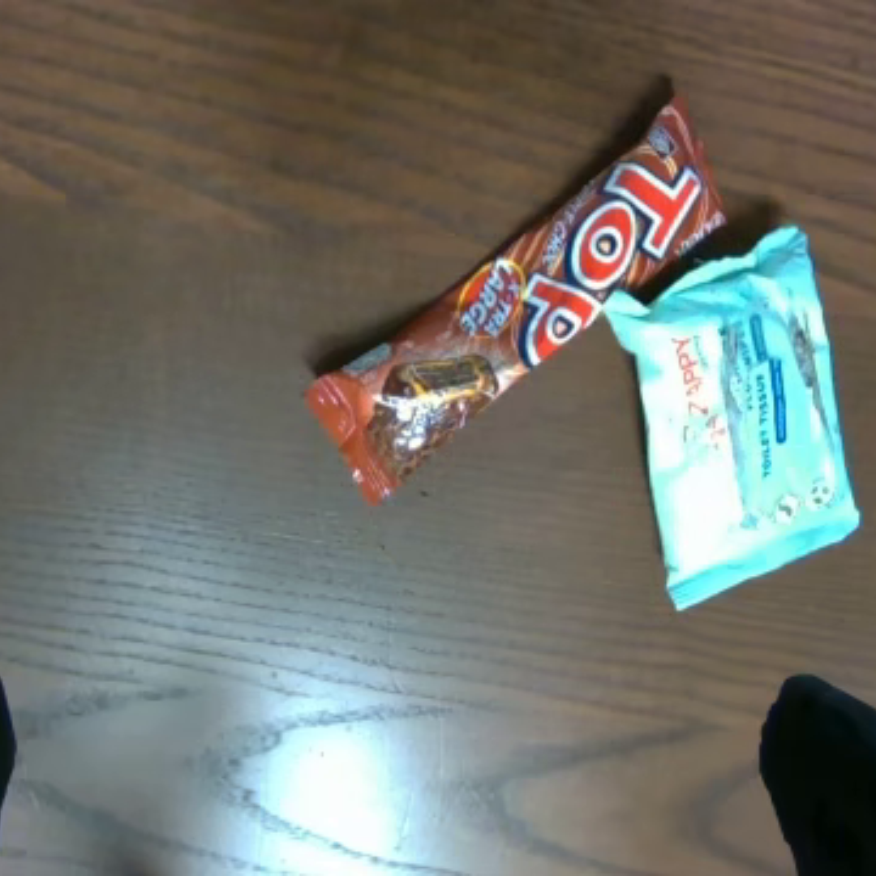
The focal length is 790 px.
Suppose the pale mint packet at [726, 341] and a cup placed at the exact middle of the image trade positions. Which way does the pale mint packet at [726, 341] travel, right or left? left
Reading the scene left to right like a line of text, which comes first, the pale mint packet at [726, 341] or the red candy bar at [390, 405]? the red candy bar
